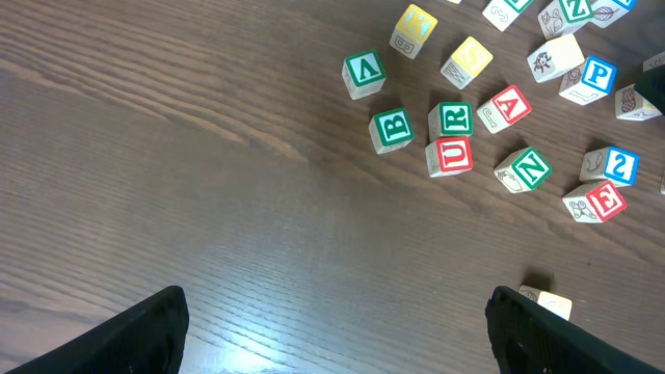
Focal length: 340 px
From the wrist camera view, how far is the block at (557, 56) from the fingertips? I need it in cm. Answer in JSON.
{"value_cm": 34.1}

